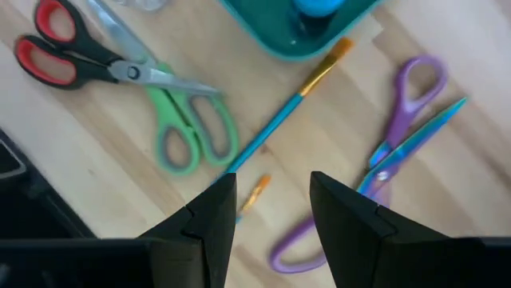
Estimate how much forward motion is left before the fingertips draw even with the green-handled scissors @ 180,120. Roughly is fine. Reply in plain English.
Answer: The fingertips would draw level with the green-handled scissors @ 180,120 after a forward move of 12 cm.
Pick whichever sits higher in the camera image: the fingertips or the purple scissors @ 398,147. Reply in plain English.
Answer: The purple scissors @ 398,147 is higher in the camera image.
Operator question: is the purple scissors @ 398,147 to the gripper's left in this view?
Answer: no
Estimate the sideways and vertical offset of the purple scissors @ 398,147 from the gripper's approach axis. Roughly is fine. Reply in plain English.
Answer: Aligning the claw with the purple scissors @ 398,147 in the gripper frame takes 10 cm to the right and 2 cm down.
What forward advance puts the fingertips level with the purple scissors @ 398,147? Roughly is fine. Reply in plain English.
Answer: For the fingertips to be even with the purple scissors @ 398,147, the arm must advance 10 cm.
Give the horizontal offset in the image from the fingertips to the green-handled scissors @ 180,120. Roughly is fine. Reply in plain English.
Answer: The lateral shift required before the jaws line up with the green-handled scissors @ 180,120 is 7 cm to the left.
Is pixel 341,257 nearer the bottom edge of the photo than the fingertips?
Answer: Yes.
